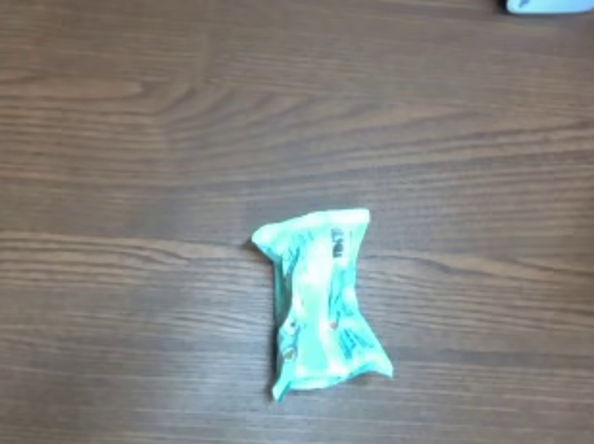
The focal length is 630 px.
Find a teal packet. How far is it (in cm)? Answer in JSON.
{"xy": [329, 350], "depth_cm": 42.4}
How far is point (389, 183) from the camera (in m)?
0.48
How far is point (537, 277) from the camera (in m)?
0.48
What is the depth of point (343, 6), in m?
0.51
